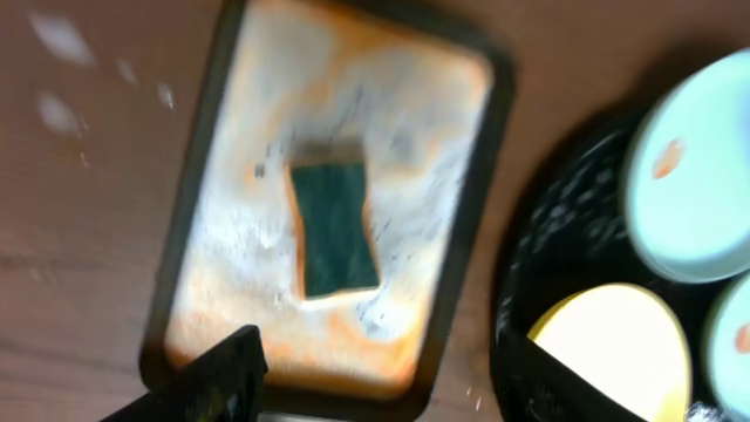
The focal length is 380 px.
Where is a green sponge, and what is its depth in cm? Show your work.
Position in the image: (329, 183)
Edge pixels: (327, 164), (341, 290)
Apparent size = sqrt((341 - 327)**2 + (290 - 164)**2) = 127 px
True size ~ 8.3 cm
Distance from the camera = focal length * true size / apparent size = 380 * 8.3 / 127 = 24.8 cm
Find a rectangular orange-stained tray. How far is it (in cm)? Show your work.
Position in the image: (370, 74)
Edge pixels: (183, 172), (473, 241)
Apparent size = sqrt((473 - 183)**2 + (241 - 172)**2) = 298 px
True size ~ 21.2 cm
Distance from the camera = focal length * true size / apparent size = 380 * 21.2 / 298 = 27.0 cm
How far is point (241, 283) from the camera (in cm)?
25.6
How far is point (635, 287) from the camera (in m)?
0.303
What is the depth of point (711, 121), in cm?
30.2
